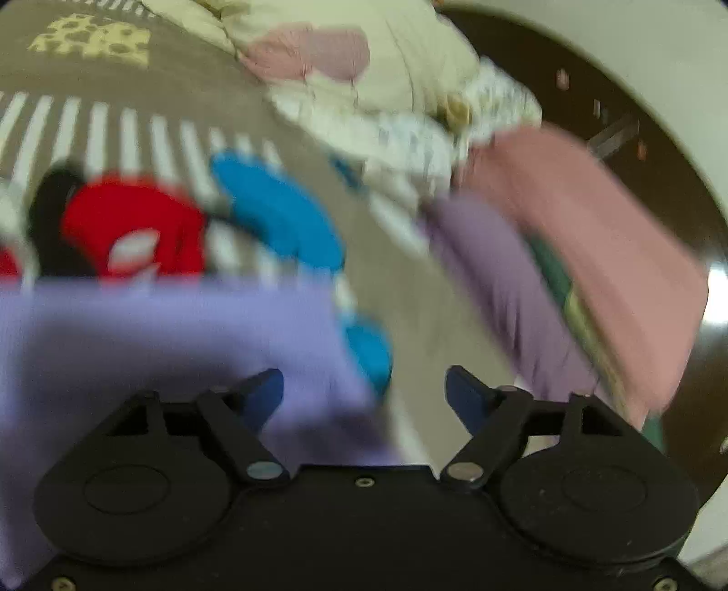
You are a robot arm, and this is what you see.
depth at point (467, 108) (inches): 22.9
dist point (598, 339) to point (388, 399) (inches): 14.9
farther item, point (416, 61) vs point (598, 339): point (416, 61)
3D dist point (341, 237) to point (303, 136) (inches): 5.8
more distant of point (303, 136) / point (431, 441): point (303, 136)
